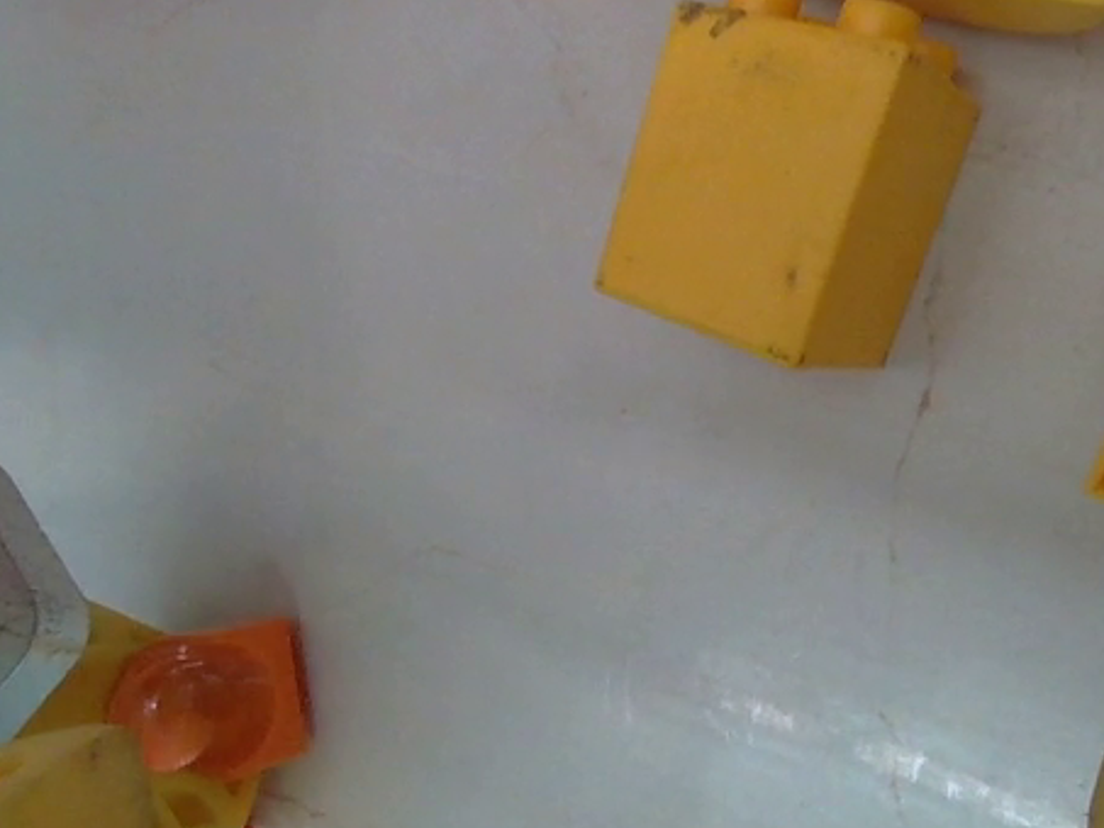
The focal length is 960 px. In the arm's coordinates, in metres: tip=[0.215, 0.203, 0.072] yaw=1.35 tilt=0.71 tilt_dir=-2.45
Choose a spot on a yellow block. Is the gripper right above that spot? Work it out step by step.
Yellow block: at (798, 154)
Going straight down, the gripper lands at: (847, 642)
Offset right in the image ≈ 0.005 m, ignoring height (the point only appears left of the landing spot because of the viewpoint)
Offset up in the image ≈ 0.066 m
Image right, in the arm's axes = (cos(yaw), sin(yaw)) = (cos(1.35), sin(1.35)) = (0.219, 0.976)
Image up, in the arm's axes = (-sin(yaw), cos(yaw)) = (-0.976, 0.219)
Move = offset right · image right + offset up · image up = 0.005 · (0.219, 0.976) + 0.066 · (-0.976, 0.219) = (-0.063, 0.019) m
Goal = tip + move = (0.215, 0.203) + (-0.063, 0.019) = (0.152, 0.222) m
Distance to move = √((-0.063)² + 0.019²) = 0.066 m
Lined up (within 0.02 m)? 0.066 ≥ 0.02, so no
